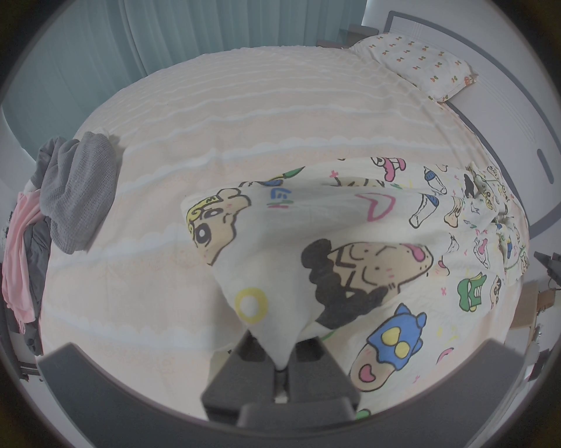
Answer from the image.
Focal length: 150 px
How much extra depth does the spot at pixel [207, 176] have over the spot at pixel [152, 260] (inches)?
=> 1.2
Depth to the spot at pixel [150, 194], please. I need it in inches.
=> 4.8
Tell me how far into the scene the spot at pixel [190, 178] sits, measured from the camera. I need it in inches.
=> 5.0
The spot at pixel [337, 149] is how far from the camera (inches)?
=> 5.6
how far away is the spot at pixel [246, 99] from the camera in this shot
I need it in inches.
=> 7.4
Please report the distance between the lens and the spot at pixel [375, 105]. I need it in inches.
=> 7.8
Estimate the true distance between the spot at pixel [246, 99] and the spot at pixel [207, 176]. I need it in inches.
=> 6.3
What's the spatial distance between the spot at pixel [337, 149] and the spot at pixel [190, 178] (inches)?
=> 5.9
